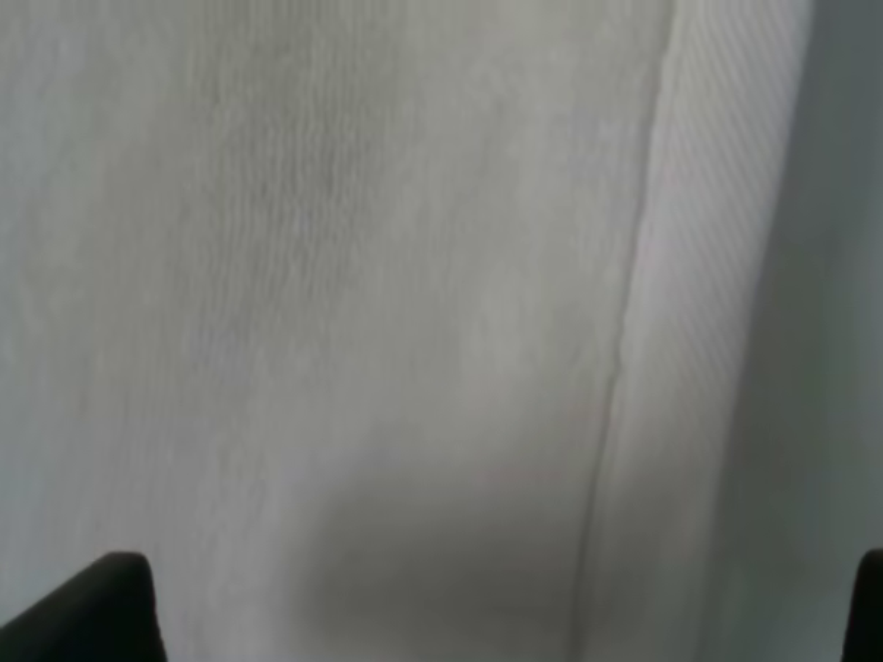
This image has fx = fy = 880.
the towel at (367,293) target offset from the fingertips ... 2 cm to the left, then 3 cm up, then 4 cm forward
